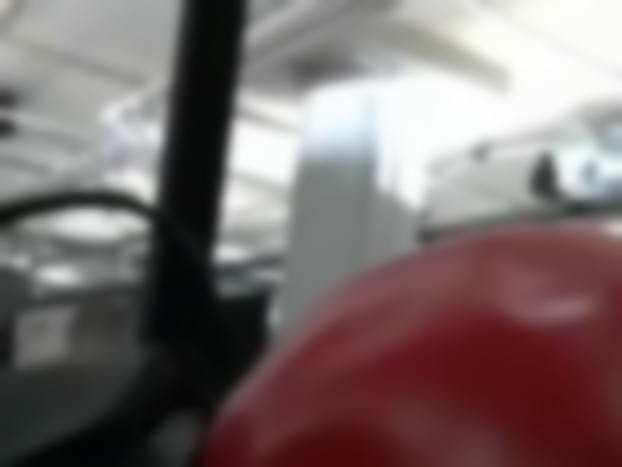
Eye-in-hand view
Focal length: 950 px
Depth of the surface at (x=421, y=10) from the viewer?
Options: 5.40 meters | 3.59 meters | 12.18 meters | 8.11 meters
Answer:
3.59 meters
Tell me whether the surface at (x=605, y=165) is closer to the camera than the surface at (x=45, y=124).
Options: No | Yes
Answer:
Yes
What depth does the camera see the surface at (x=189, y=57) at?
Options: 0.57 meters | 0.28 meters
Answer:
0.57 meters
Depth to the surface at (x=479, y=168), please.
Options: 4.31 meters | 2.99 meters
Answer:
4.31 meters
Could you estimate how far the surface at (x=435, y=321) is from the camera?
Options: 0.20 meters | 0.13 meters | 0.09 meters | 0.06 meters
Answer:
0.09 meters
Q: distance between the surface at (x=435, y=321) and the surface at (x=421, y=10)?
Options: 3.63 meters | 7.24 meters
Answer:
3.63 meters
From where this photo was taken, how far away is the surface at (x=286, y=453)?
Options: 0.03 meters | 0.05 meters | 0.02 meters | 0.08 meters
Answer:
0.08 meters
